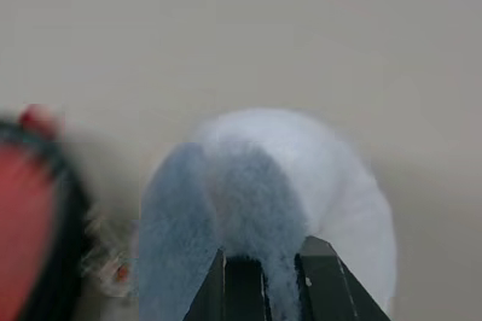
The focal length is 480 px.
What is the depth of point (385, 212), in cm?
12.5
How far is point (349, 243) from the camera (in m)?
0.109
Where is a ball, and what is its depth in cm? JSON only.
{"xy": [253, 200], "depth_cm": 8.2}
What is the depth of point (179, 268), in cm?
10.5
